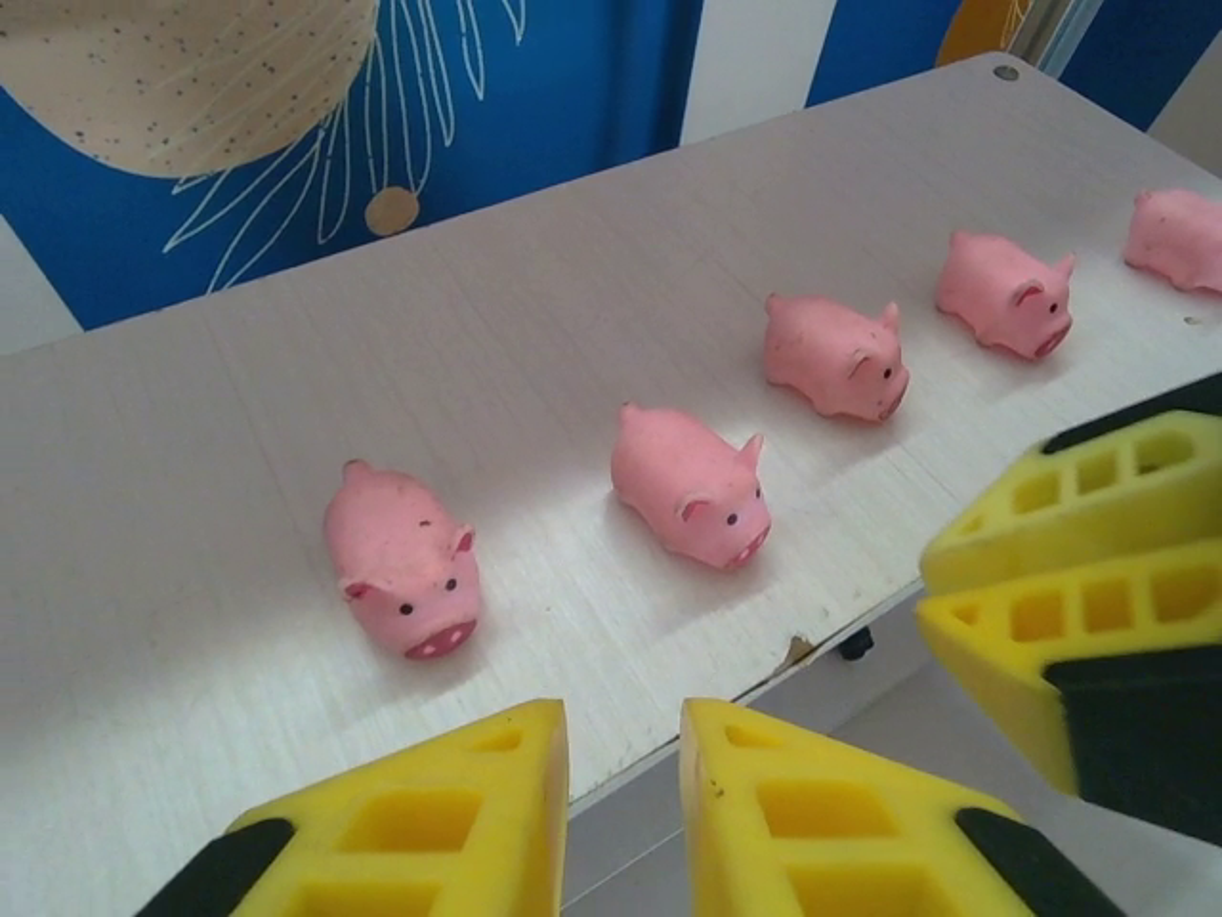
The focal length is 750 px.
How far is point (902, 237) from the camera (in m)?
0.29
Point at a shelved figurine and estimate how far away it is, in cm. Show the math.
Location: (1173, 243)
Endpoints: (1172, 190), (1172, 285)
Span in pixels = 285 - 190 = 95 px
True span: about 3.5 cm
Depth = focal length * true span / span in pixels = 750 * 3.5 / 95 = 27.6 cm
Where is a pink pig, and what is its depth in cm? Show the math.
Location: (694, 486)
Endpoints: (611, 463), (768, 510)
Span in pixels = sqrt((768 - 611)^2 + (510 - 463)^2) = 164 px
True span: about 4.3 cm
Depth = focal length * true span / span in pixels = 750 * 4.3 / 164 = 19.7 cm
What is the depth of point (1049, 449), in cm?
16.2
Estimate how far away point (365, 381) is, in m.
0.23
